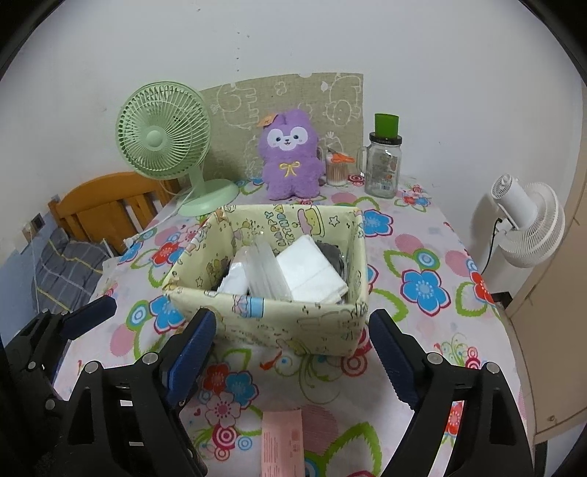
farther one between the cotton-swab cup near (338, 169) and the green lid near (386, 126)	cotton-swab cup
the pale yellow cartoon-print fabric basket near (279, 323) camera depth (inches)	7
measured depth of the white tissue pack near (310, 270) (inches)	9
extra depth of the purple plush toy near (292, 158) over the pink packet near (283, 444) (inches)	12
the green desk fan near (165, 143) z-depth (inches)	13
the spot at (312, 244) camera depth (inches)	10
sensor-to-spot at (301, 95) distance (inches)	18
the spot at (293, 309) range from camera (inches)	7
